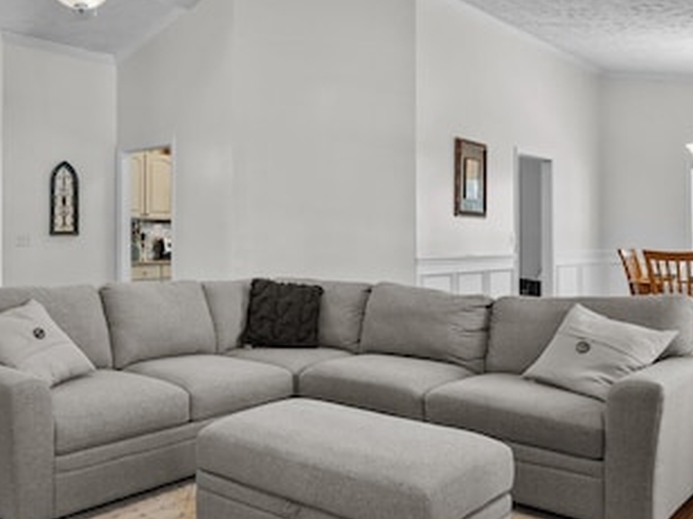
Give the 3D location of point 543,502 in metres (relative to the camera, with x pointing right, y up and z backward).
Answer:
(0.75, -0.95, -3.14)

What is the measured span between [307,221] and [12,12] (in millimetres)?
2926

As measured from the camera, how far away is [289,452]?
2427 millimetres

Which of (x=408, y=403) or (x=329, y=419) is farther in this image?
(x=408, y=403)

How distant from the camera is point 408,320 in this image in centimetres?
410

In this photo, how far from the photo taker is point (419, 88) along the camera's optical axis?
5.93 meters

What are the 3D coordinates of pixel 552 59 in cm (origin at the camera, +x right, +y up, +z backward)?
(204, 205, -792)

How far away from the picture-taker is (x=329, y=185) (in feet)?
18.3

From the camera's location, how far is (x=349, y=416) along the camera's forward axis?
9.03 ft

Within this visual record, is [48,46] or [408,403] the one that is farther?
[48,46]

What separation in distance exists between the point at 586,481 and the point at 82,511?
1960 millimetres

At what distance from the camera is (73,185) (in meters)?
6.32

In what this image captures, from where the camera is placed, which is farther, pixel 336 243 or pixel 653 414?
pixel 336 243

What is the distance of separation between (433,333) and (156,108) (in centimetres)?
340

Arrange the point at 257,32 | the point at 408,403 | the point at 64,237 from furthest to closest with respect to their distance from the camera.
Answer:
1. the point at 64,237
2. the point at 257,32
3. the point at 408,403

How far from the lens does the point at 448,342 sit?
12.9 ft

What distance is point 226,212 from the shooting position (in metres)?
5.38

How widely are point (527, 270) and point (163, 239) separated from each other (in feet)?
13.6

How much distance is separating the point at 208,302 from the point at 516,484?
1943 millimetres

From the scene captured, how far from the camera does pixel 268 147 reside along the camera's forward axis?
5389 mm

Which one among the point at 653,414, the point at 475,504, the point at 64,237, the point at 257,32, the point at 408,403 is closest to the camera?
the point at 475,504

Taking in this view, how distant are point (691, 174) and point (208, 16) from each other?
5.87m

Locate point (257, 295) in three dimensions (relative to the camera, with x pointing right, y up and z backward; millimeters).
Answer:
(-549, -216, -4462)
